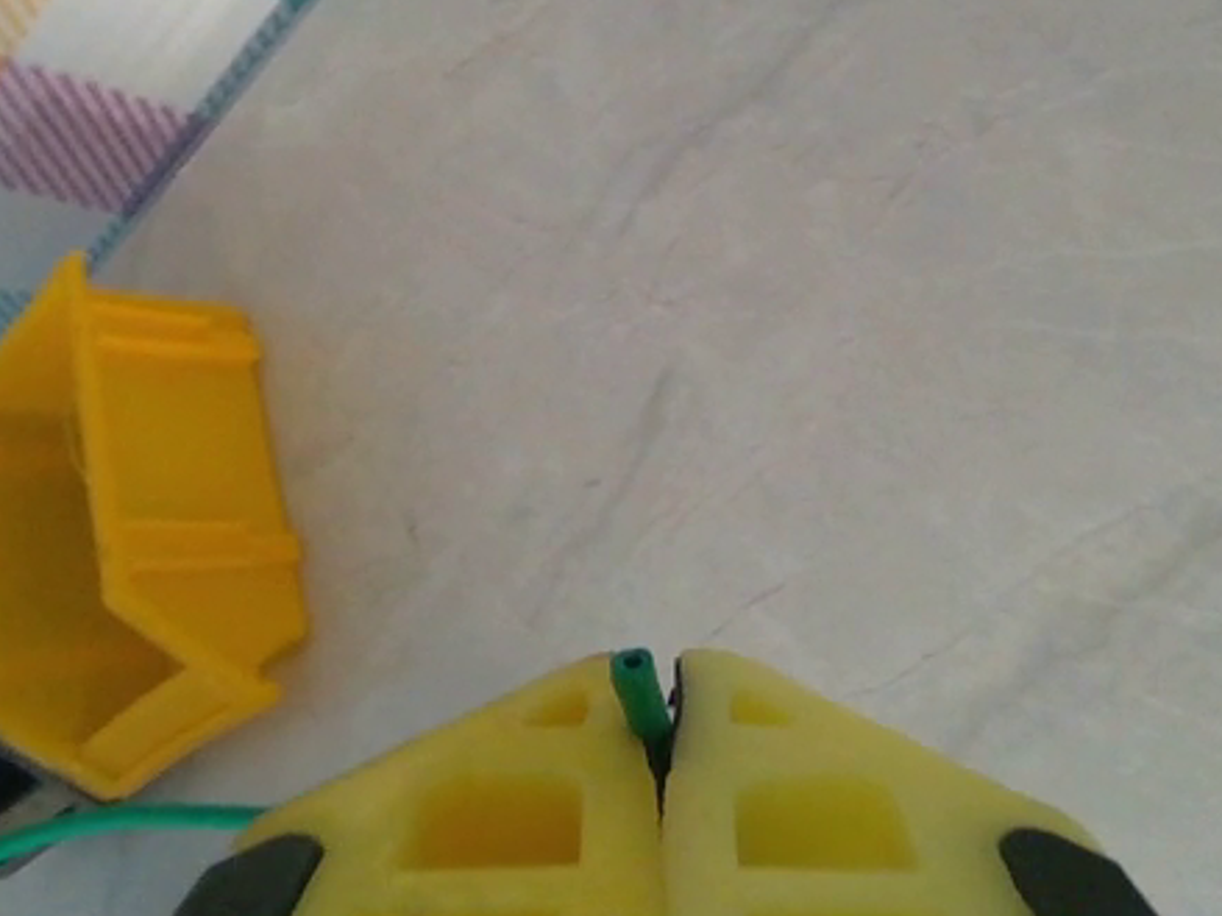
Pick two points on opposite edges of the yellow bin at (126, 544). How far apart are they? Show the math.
True size: about 18.9 cm
Edges: (110, 293), (142, 782)
Apparent size = sqrt((142 - 110)^2 + (782 - 293)^2) = 490 px
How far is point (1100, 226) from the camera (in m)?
0.246
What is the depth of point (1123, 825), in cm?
22.5
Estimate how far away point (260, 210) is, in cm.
48.2
